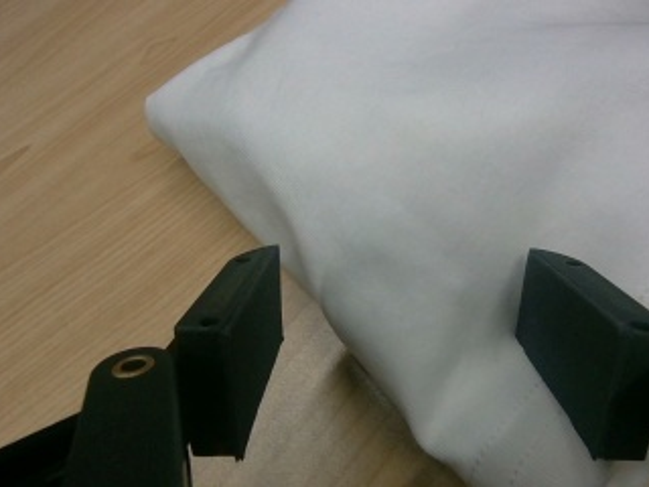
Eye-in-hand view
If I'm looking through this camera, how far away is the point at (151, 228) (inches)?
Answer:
6.5 inches
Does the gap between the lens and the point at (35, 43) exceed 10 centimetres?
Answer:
yep
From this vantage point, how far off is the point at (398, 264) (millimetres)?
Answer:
89 millimetres
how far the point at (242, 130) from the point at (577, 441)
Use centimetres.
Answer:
9.8 centimetres
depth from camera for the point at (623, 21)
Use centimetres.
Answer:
12.3 centimetres
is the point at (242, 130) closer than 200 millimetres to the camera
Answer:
yep
